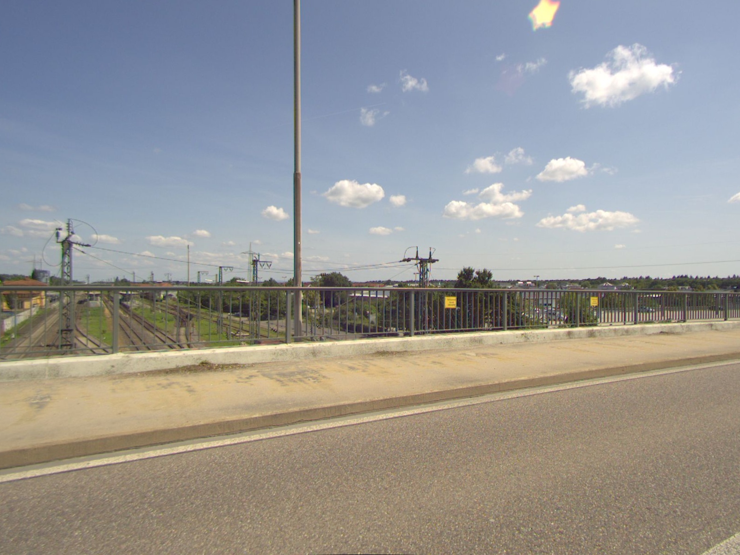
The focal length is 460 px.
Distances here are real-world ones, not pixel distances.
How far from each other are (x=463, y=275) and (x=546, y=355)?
5546cm

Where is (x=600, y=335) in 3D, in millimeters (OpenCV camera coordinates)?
(5587, 1343, 11092)

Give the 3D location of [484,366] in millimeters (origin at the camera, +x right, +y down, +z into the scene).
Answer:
(1743, 1303, 6971)

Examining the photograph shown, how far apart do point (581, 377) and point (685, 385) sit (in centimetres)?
140

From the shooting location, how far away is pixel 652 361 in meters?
8.20

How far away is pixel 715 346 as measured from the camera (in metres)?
9.57

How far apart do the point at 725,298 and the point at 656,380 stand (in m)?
11.3

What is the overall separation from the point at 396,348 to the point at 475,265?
56504 mm

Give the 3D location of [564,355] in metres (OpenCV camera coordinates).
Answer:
(3.38, 1.31, 7.94)

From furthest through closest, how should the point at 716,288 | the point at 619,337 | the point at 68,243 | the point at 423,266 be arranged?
the point at 423,266 → the point at 68,243 → the point at 716,288 → the point at 619,337

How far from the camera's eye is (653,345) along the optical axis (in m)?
9.45

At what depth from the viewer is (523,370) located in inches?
262

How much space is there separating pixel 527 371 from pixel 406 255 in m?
24.3

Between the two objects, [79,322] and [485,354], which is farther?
[485,354]

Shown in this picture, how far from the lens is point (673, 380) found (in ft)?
22.4

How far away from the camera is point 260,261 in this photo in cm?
6353

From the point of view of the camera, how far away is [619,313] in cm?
1221

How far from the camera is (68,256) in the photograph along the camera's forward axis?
20.6 m

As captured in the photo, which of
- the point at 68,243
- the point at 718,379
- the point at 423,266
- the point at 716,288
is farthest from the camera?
the point at 423,266

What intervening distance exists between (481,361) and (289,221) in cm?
391

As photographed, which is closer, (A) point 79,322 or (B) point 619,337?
(A) point 79,322

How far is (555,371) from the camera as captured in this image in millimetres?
6871

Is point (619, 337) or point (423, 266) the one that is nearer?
point (619, 337)
